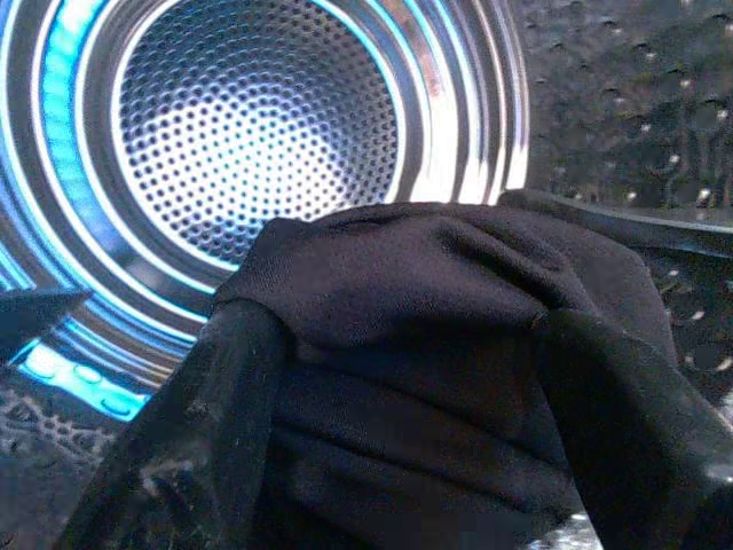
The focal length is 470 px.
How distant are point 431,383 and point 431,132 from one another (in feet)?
1.590

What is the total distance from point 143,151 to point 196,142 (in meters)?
0.052

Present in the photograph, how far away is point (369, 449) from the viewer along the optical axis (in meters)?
0.096

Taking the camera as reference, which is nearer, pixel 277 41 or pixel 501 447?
pixel 501 447

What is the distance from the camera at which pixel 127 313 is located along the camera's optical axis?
0.405 m

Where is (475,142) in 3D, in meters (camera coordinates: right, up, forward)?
(0.119, 0.150, 0.532)

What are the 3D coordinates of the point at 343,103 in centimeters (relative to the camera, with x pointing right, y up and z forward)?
(-3.2, 19.1, 52.3)

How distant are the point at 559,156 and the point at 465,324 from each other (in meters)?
0.435

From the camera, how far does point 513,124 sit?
1.670ft

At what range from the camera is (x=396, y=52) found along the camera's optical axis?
1.695 feet

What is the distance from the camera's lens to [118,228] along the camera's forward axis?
46.3 cm

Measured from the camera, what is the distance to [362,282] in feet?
0.291

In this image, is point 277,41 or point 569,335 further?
point 277,41

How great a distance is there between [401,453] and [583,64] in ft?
1.425

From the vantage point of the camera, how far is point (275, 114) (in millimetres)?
503

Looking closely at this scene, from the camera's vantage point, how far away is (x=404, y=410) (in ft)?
0.325

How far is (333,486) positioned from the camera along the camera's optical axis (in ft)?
0.317

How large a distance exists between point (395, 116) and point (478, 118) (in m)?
0.093

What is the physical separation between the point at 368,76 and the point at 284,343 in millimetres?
497

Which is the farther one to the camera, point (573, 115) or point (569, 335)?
point (573, 115)

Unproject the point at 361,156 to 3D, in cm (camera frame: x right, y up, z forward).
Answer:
(-1.1, 13.5, 53.7)
